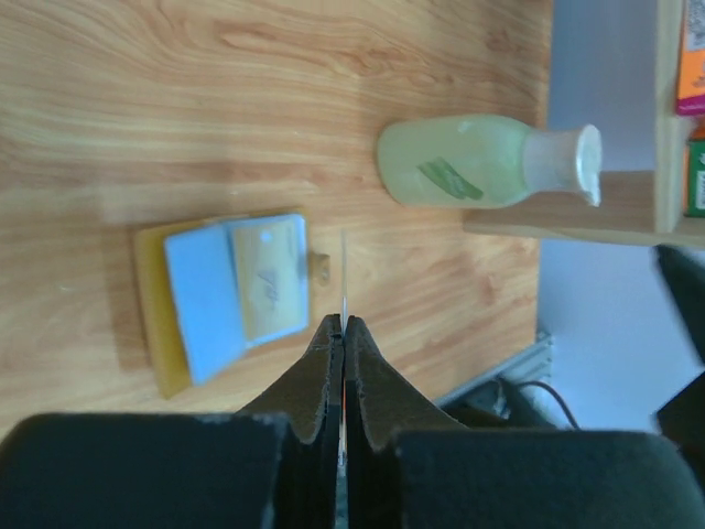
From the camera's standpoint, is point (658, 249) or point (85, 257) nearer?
point (658, 249)

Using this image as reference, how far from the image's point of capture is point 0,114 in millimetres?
240

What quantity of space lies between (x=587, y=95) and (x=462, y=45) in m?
0.293

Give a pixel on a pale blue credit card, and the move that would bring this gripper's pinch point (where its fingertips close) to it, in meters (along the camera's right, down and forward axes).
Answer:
(202,293), offset (-0.094, 0.000, 0.155)

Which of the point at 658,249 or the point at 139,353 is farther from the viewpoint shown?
the point at 139,353

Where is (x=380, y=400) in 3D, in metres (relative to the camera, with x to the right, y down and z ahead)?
(0.005, 0.024, 0.083)

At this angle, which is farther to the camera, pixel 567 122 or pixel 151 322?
pixel 567 122

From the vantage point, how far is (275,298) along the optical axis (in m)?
0.363

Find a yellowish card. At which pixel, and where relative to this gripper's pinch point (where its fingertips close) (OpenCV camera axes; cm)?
[270, 277], offset (-5.9, -0.9, 20.7)

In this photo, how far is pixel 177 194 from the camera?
31.3cm

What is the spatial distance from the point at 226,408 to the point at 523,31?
0.595m

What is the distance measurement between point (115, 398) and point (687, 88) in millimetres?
471

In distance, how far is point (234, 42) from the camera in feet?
1.086

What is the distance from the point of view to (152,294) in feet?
0.917

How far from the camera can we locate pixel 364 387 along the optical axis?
89mm

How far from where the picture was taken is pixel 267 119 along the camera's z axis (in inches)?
14.04

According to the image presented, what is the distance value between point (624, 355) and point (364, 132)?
58.0 centimetres

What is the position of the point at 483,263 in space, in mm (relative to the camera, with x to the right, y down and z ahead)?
(168, -1, 618)

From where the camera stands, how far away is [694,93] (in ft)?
1.204
